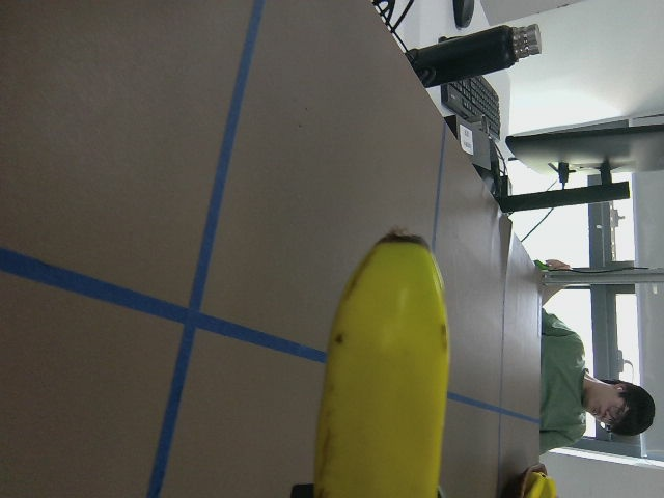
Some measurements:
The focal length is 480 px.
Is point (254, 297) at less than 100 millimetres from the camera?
No

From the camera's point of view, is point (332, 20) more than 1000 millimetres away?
No

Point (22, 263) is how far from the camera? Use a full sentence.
The z-distance from the camera to point (22, 263) is 230 millimetres.

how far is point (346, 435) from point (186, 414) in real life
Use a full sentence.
The distance from point (186, 414) to point (346, 435) is 216 millimetres.

